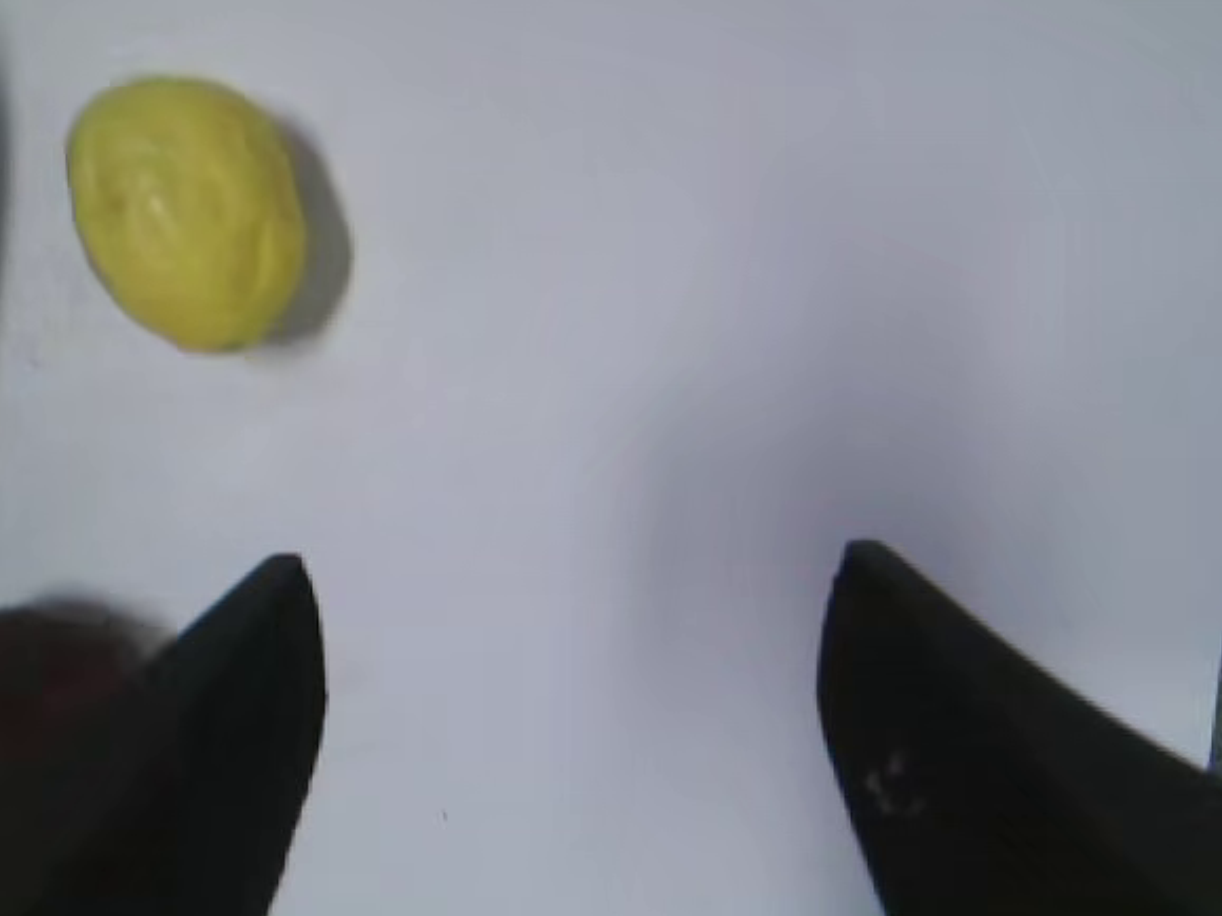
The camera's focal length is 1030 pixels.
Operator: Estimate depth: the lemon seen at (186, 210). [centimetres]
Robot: Roughly 28.2 centimetres
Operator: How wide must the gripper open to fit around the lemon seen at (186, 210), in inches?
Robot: Roughly 2.4 inches
